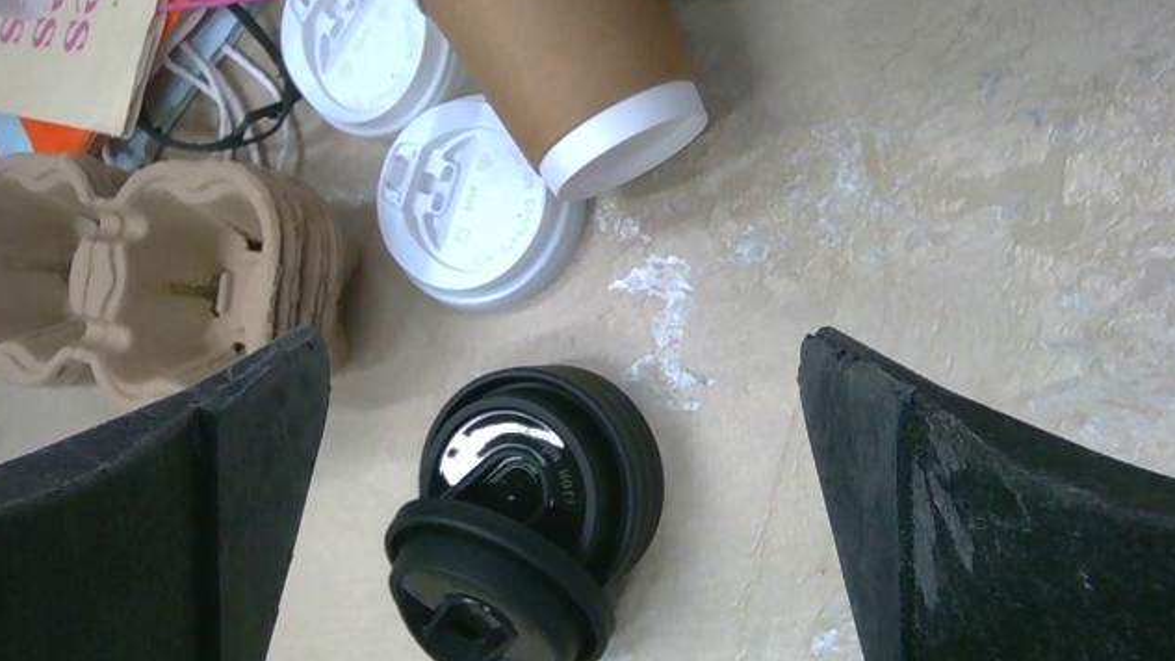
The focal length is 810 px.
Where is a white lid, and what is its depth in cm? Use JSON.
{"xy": [483, 234], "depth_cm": 32.5}
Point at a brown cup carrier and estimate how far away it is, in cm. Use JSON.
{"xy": [138, 277], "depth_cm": 34.1}
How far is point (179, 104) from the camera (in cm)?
42.5
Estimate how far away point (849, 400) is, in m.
0.12
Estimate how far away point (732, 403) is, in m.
0.30
